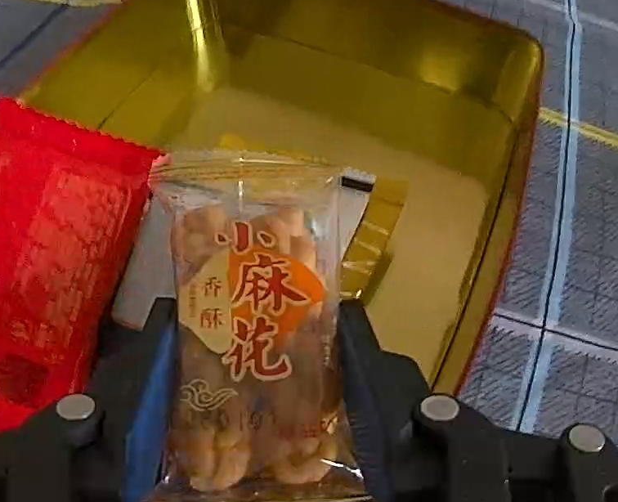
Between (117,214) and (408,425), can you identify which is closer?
(408,425)

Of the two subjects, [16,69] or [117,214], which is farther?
[16,69]

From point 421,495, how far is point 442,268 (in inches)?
4.74

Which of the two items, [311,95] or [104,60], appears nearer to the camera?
[104,60]

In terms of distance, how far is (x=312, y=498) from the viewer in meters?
0.101

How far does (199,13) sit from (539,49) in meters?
0.168

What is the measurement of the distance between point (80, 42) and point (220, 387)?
0.503 feet

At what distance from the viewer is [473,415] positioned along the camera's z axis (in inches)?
3.13

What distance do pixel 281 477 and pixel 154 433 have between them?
0.031 meters

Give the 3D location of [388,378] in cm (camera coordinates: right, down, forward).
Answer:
(1.5, 2.4, 9.2)

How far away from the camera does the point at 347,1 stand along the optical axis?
0.660 feet

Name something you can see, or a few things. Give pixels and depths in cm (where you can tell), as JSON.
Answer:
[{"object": "red snack packet", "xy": [27, 260], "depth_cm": 12.7}, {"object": "gold-lined tin box", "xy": [510, 186]}]

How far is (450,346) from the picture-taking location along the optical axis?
167mm

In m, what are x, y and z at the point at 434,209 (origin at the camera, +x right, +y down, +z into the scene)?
(0.050, -0.015, 0.195)

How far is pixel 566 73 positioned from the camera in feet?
0.766

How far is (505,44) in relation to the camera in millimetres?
181

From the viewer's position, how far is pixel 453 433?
0.076 m

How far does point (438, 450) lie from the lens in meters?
0.076
